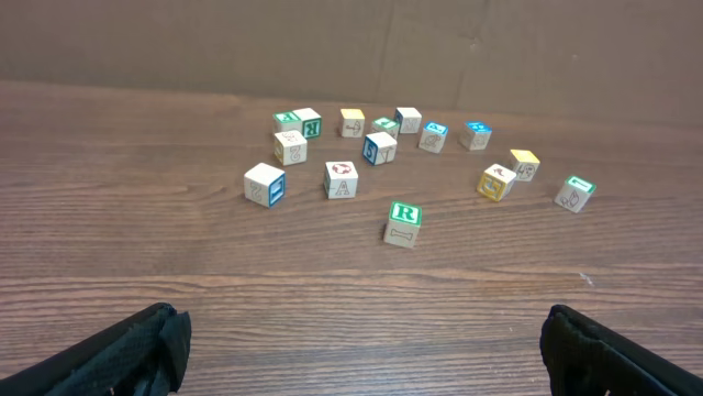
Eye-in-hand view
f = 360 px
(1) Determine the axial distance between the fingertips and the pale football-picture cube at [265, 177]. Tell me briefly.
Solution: Around 259mm to go.
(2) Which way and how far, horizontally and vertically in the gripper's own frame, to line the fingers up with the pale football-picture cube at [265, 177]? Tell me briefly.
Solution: The gripper should go 88mm left and 66mm down.
